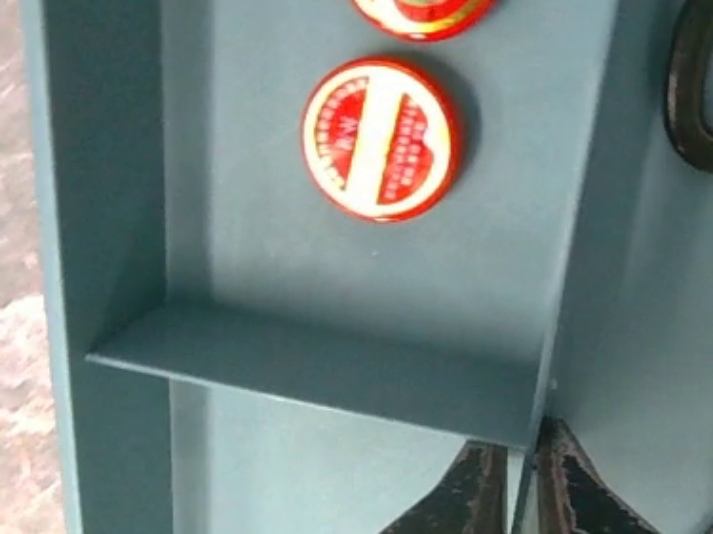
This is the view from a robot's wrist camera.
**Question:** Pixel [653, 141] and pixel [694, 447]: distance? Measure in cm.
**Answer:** 5.5 centimeters.

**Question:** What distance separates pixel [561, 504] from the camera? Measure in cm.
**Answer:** 9.5 centimeters.

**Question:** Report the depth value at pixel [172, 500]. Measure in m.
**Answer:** 0.179 meters.

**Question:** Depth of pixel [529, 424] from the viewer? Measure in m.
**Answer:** 0.131 meters.

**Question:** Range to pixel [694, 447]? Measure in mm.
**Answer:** 138 millimeters.

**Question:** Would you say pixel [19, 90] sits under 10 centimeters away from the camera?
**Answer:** No.

